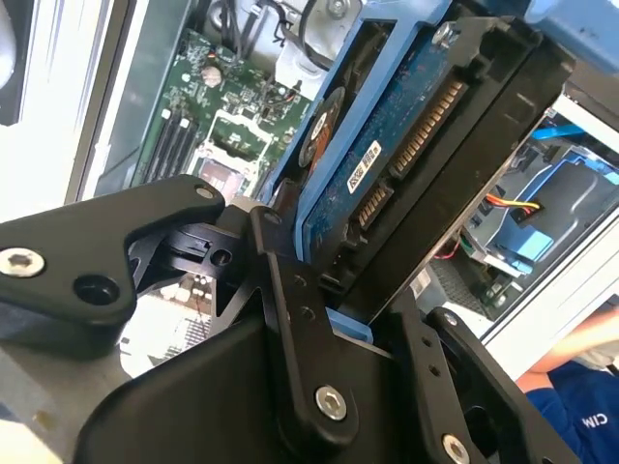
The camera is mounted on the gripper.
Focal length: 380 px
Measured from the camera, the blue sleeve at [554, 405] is 75.9 cm away.
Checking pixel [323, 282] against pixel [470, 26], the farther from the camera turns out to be pixel [323, 282].
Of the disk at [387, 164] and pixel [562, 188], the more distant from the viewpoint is pixel [562, 188].
